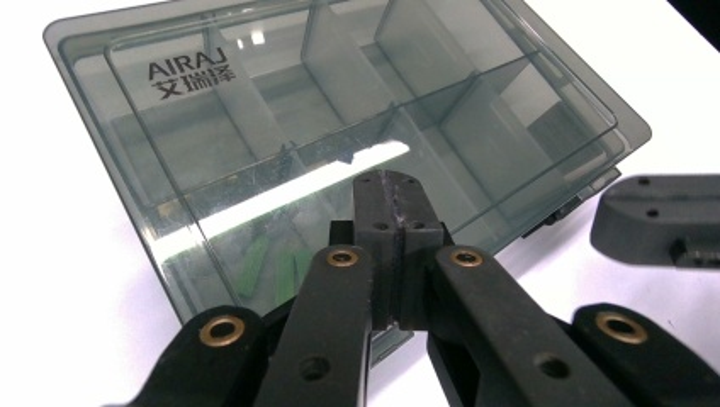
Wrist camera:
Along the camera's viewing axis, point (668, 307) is 198 mm out.
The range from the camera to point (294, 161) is 123 mm.
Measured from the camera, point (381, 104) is 151 mm away.
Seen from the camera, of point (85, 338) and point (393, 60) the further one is point (393, 60).
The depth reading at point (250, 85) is 130 mm.
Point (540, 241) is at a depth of 190 mm.
